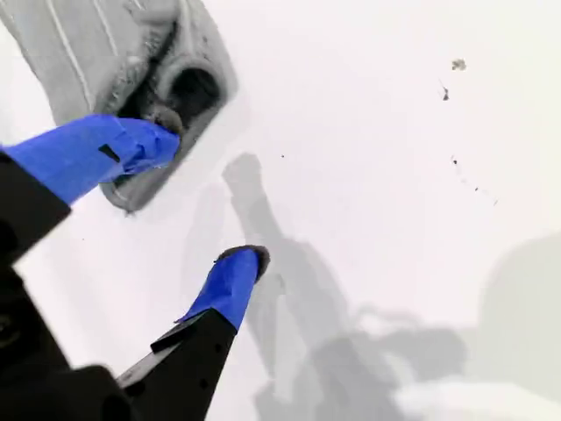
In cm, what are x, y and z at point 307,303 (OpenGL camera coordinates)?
(0.9, -3.8, -16.1)

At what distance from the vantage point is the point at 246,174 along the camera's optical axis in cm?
17.7

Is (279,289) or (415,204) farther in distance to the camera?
(279,289)

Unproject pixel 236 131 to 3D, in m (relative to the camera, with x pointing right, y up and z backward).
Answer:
(-0.022, 0.036, -0.180)

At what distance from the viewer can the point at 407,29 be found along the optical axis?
0.134 metres

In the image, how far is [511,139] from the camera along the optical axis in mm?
117

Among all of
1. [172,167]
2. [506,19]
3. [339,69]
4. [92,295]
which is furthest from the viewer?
[92,295]

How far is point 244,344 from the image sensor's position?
0.599ft

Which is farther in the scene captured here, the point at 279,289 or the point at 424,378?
the point at 279,289

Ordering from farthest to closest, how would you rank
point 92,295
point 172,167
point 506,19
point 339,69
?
point 92,295 > point 172,167 > point 339,69 > point 506,19

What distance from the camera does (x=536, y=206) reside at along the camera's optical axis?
11.4cm

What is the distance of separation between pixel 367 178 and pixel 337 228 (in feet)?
0.073

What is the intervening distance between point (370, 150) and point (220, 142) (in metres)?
0.075

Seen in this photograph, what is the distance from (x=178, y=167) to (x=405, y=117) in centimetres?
12.0

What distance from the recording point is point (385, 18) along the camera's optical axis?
5.42 inches

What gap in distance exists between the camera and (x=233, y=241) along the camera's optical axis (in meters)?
0.184

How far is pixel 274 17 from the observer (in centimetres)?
16.3

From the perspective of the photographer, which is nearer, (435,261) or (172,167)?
(435,261)

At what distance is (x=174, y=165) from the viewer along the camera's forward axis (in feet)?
0.680

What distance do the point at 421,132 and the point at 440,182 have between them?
18 mm

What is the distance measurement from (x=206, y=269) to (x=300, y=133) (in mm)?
83

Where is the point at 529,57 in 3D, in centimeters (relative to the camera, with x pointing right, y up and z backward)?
(7.1, 4.4, -11.4)

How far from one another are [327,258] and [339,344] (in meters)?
0.033
